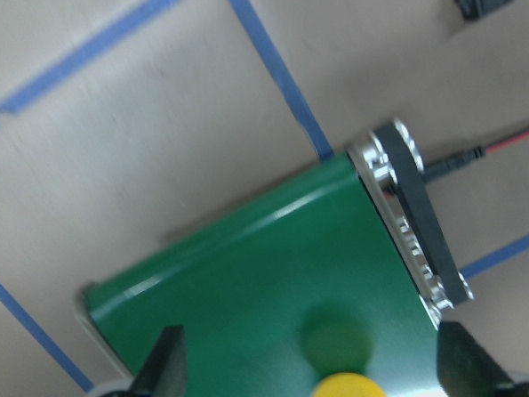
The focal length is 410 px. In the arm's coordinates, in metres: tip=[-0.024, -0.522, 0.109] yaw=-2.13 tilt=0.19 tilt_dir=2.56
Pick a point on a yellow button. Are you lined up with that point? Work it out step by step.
Yellow button: at (345, 381)
Where the gripper would land: (300, 275)
Error right in the picture ≈ 0.025 m
Error up in the picture ≈ -0.065 m
Picture right, in the arm's axes = (cos(yaw), sin(yaw)) = (cos(-2.13), sin(-2.13)) = (-0.531, -0.848)
Picture up, in the arm's axes = (-sin(yaw), cos(yaw)) = (0.848, -0.531)
Move = error right * picture right + error up * picture up = 0.025 * (-0.531, -0.848) + (-0.065) * (0.848, -0.531) = (-0.068, 0.013) m
Target = tip + move = (-0.024, -0.522) + (-0.068, 0.013) = (-0.092, -0.509) m
Distance to move = sqrt((-0.068)^2 + 0.013^2) = 0.069 m
Lined up (within 0.02 m)? 0.069 >= 0.02, so no
